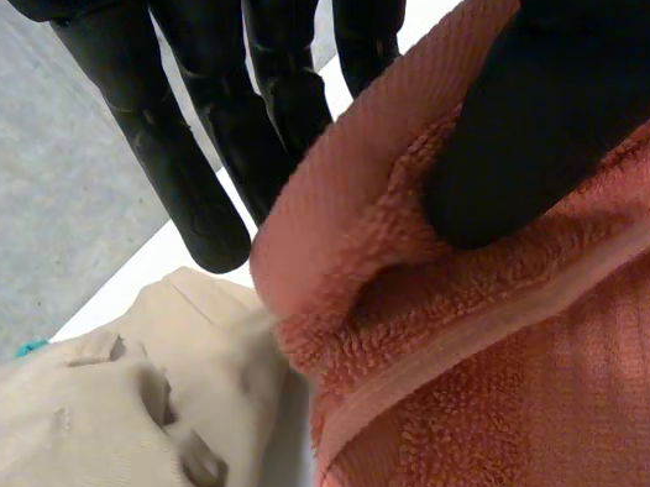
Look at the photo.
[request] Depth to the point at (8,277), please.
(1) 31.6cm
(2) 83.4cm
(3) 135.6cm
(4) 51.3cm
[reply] (4)
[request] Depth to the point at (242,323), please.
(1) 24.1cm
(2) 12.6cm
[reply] (1)
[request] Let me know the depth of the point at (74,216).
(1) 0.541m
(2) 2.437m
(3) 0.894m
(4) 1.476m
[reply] (1)
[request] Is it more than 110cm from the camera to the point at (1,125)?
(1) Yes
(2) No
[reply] (2)
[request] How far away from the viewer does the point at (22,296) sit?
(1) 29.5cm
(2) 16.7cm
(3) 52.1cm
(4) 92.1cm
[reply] (3)
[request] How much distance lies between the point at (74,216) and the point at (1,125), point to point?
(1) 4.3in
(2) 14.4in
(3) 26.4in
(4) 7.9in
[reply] (1)
